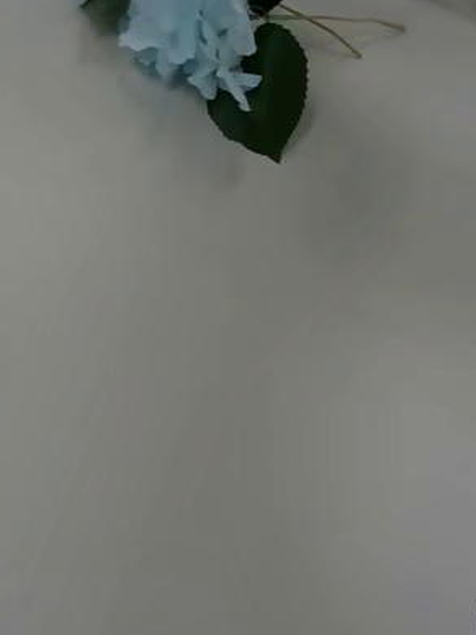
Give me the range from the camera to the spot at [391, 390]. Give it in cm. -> The depth is 43.4 centimetres.
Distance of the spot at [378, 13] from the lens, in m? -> The camera is 0.656 metres from the spot at [378, 13].
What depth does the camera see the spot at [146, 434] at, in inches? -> Estimated at 14.4 inches.
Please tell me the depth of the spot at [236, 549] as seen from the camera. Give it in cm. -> That's 35.1 centimetres.
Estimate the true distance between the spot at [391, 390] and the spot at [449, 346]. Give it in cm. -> Around 6.5 centimetres.
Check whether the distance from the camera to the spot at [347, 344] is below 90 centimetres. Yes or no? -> Yes
